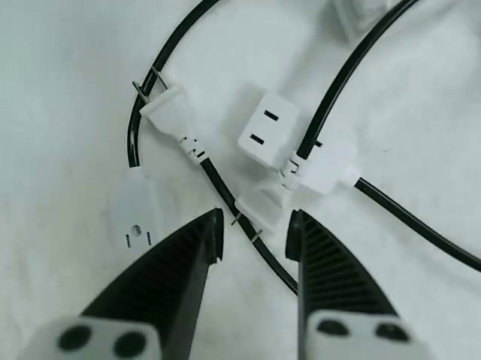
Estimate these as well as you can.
Looking at the outlet socket, how wide is it? Reply in plain English.
Answer:
Best guess: 0.9 inches.
distance camera the outlet socket
Reply in plain English.
Answer:
Close to 6.0 inches.
Tell me how far into the scene the loose plug sits, measured from the camera. Reply in plain English.
Answer:
Depth: 6.4 inches.
